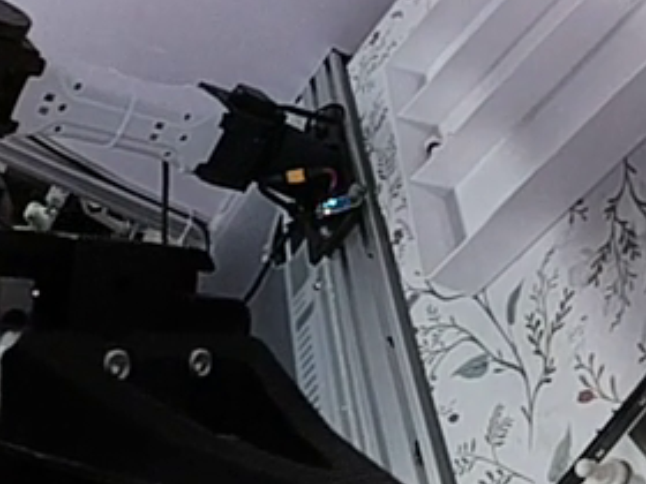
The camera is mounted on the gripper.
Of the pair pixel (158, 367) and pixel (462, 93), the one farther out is pixel (462, 93).
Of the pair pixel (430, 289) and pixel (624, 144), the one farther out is pixel (430, 289).
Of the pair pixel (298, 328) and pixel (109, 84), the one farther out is pixel (298, 328).
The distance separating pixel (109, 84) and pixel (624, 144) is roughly 36.3 cm.
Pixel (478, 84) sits 58.2 cm from the camera.
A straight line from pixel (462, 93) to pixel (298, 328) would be 24.8 cm long.
